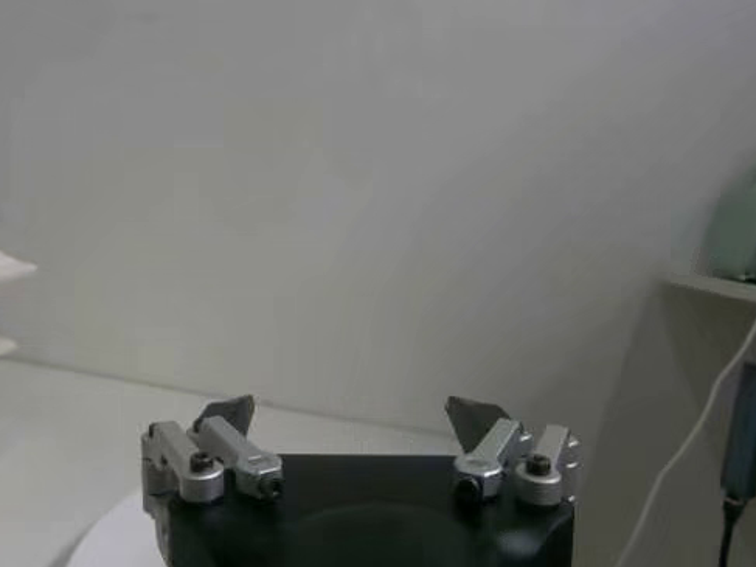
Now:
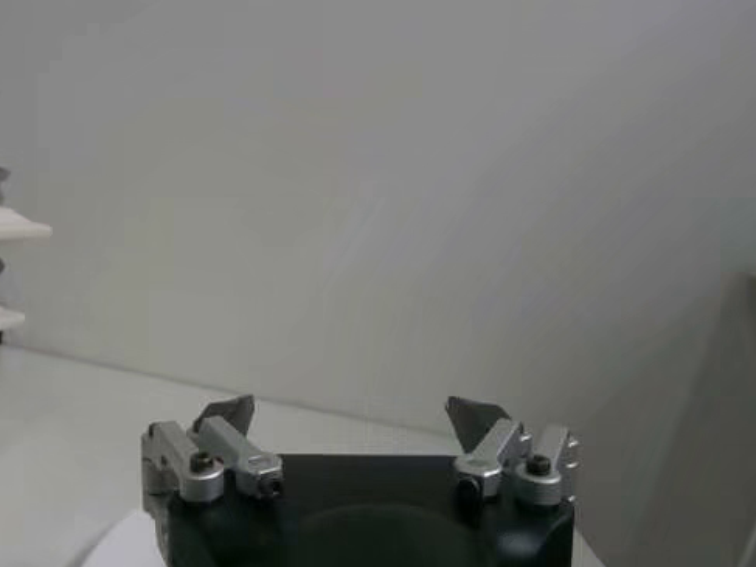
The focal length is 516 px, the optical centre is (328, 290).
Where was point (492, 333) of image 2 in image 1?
[442, 335]
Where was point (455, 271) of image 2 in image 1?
[407, 280]
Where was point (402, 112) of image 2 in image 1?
[357, 137]
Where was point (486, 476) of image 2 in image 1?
on the gripper
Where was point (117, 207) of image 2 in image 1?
[94, 225]
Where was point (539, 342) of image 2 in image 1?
[484, 343]
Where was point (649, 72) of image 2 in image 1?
[578, 100]
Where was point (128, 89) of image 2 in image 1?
[101, 115]
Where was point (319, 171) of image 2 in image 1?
[281, 191]
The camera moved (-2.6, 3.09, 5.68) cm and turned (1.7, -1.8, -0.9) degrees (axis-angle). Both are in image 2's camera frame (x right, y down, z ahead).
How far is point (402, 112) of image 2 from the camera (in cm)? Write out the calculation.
In image 1: (357, 137)
Lens distortion: small
With the camera's turn undone = (357, 137) rotated by (-1.7, 1.8, 0.9) degrees = (375, 154)
Parallax in y = 154 - 112 = 42 px
Pixels from centre = 154 - 290 = -136 px
Depth = (focal length * move down - pixels from centre * move ahead) / parallax = (516 * 3.09 - (-136) * 5.68) / 42 = (1594.44 - (-772.48)) / 42 = 2366.92 / 42 = 56.4 cm
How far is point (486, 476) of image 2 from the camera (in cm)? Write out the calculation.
In image 1: it moves with the camera, so can't triangulate
Depth by eye ~ 14.6 cm
